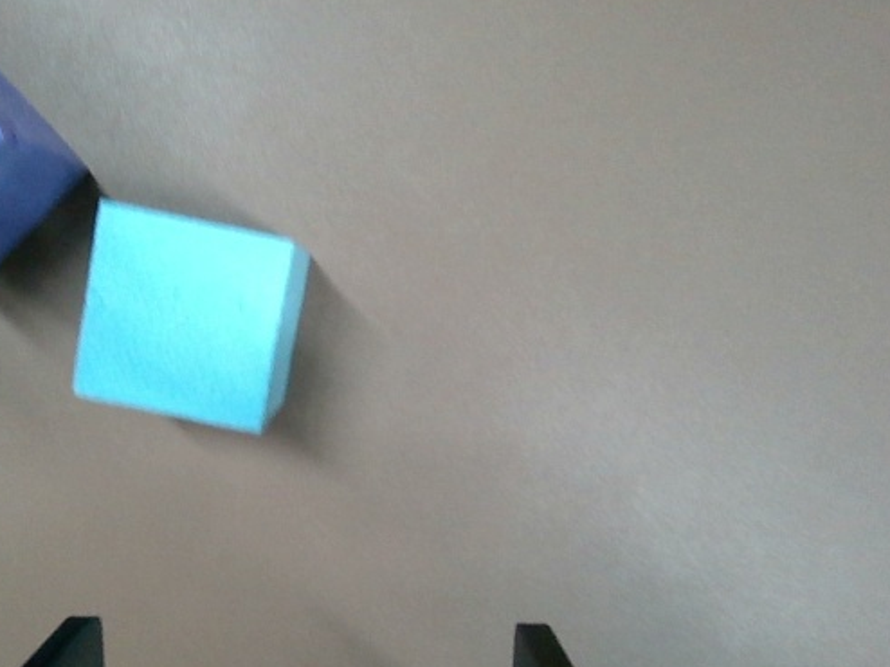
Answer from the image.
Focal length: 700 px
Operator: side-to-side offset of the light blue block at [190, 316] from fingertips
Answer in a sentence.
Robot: The arm's lateral step to align the jaws with the light blue block at [190, 316] is 3.9 centimeters to the left.
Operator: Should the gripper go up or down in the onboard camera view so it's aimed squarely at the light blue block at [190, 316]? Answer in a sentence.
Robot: In the gripper's camera frame, the direction toward the light blue block at [190, 316] is up.
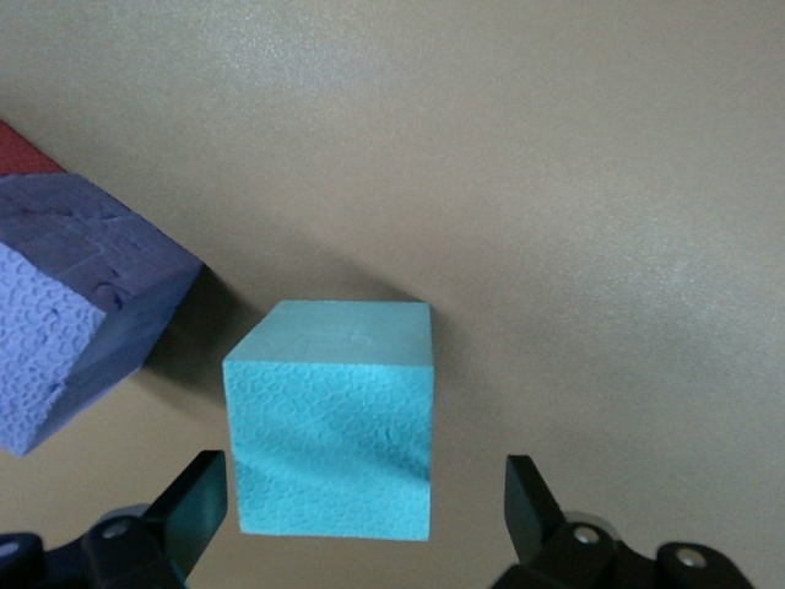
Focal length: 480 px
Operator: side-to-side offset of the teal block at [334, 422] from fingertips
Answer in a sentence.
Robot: The arm's lateral step to align the jaws with the teal block at [334, 422] is 0.7 centimeters to the left.
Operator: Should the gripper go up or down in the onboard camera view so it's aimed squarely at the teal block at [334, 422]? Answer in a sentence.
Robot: In the gripper's camera frame, the direction toward the teal block at [334, 422] is up.
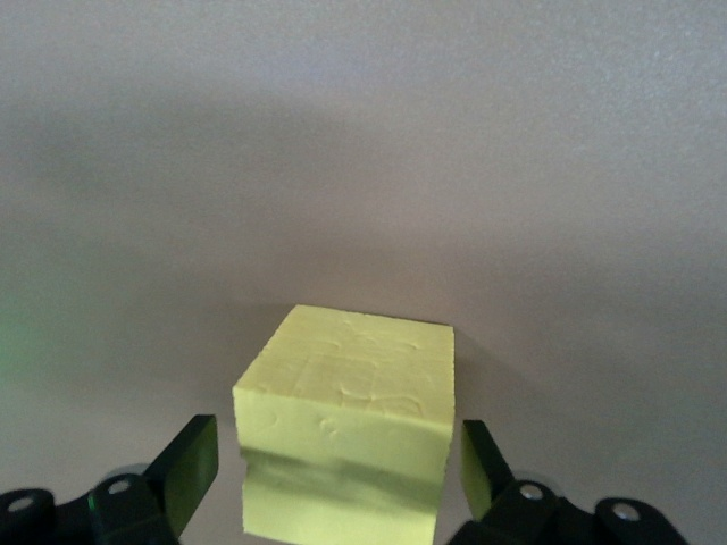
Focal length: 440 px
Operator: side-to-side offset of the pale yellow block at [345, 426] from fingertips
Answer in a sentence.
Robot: The arm's lateral step to align the jaws with the pale yellow block at [345, 426] is 0.4 centimeters to the right.
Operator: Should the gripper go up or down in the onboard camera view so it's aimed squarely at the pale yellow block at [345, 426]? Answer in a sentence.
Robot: In the gripper's camera frame, the direction toward the pale yellow block at [345, 426] is up.
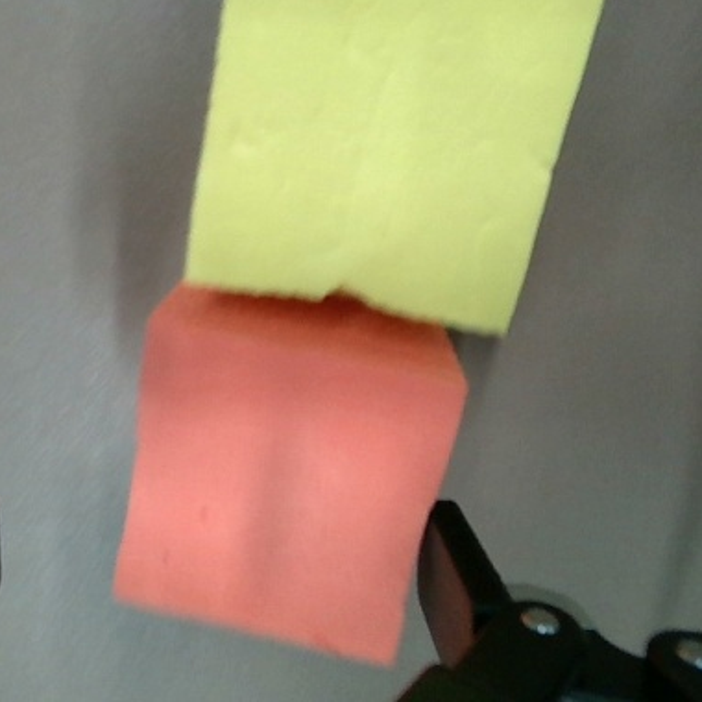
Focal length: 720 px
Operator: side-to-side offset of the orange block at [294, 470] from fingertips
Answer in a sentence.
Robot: The arm's lateral step to align the jaws with the orange block at [294, 470] is 1.8 centimeters to the right.
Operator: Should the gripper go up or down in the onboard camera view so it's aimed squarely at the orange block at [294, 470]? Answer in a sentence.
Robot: In the gripper's camera frame, the direction toward the orange block at [294, 470] is up.
